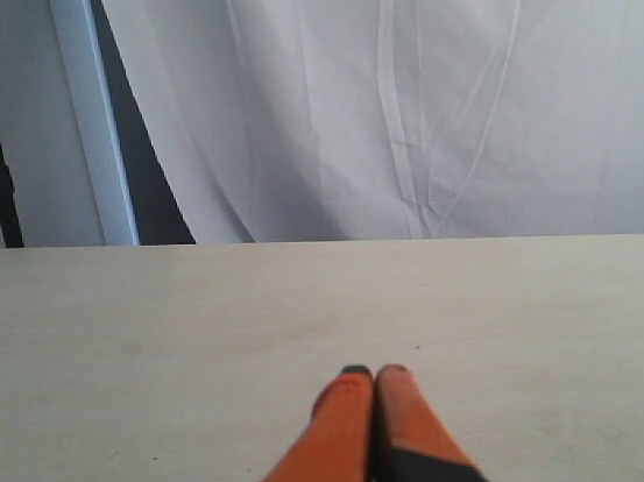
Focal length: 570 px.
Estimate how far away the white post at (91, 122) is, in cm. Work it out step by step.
Actual size ≈ 6.3 cm
Edges: (77, 125), (113, 118)
Apparent size = √((113 − 77)² + (125 − 118)²) = 37 px
Distance = focal length × actual size / apparent size = 570 × 6.3 / 37 = 97.1 cm
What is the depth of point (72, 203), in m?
1.012
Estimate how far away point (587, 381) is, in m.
0.449
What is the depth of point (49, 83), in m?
0.913
